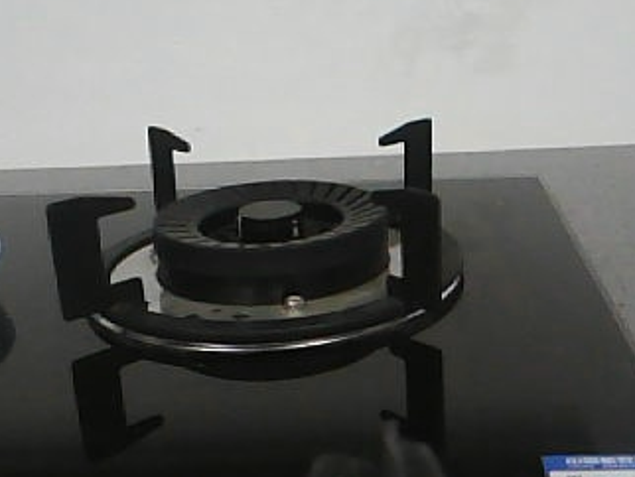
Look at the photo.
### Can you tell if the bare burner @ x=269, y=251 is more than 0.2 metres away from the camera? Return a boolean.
True

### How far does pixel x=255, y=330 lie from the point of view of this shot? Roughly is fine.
0.38 metres.

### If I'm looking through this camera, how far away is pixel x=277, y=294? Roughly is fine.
0.41 metres.

